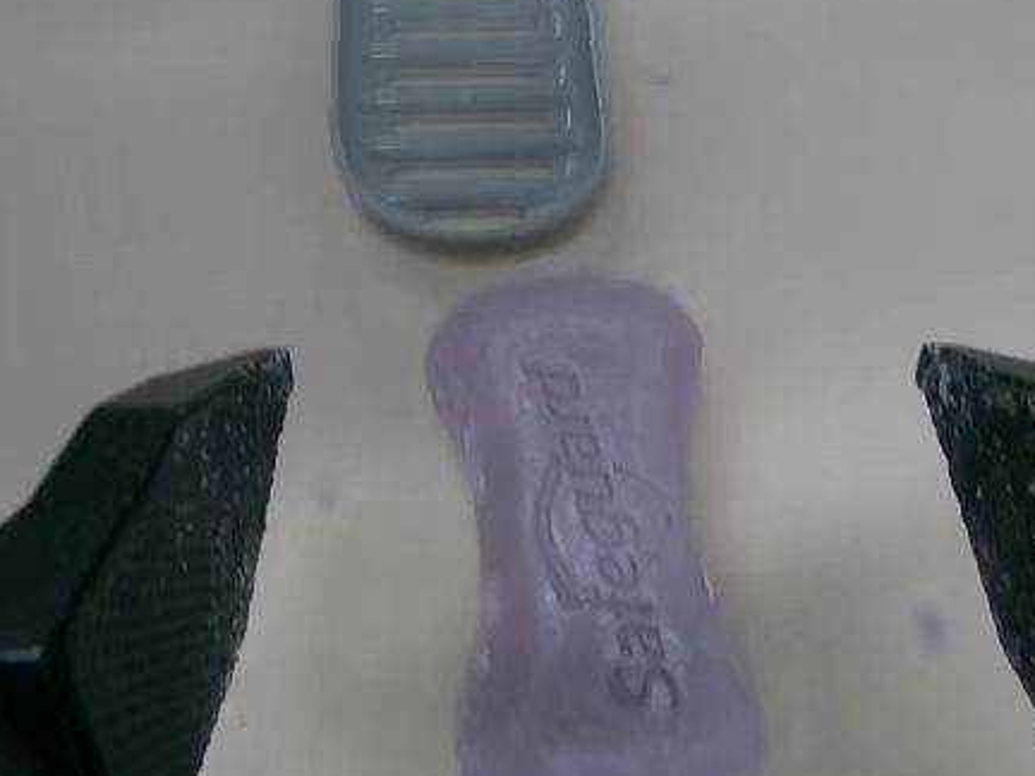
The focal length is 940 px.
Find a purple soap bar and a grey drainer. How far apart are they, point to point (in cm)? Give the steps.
Purple soap bar: pixel (607, 702), depth ≈ 11.7 cm
Grey drainer: pixel (470, 116), depth ≈ 18.0 cm
Gap across the image ≈ 8.9 cm
Depth gap = 18.0 - 11.7 = 6.3 cm
Distance = √(gap across the image² + depth gap²) = √(8.9² + 6.3²) = 10.9 cm
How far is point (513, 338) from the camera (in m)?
0.146
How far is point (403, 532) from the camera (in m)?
0.141
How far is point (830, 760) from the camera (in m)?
0.123
